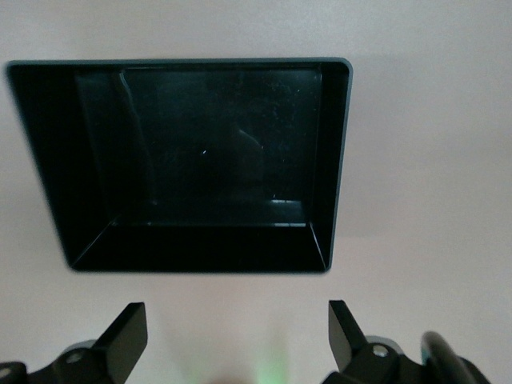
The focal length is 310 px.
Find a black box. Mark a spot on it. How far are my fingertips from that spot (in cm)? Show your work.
Where the fingertips would meet: at (237, 305), depth ~ 16.4 cm
Black box: at (334, 160), depth ~ 35.5 cm
Forward = object depth - fingertip depth = 35.5 - 16.4 = 19.1 cm
Right of the fingertips ~ 9.9 cm
Down from the fingertips ~ -9.7 cm
Total distance = sqrt(forward**2 + right**2 + down**2) = sqrt(19.1**2 + 9.9**2 + (-9.7)**2) = 23.6 cm
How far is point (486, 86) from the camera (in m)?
0.379
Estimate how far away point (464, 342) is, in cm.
55.6
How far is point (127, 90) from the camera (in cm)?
39.3
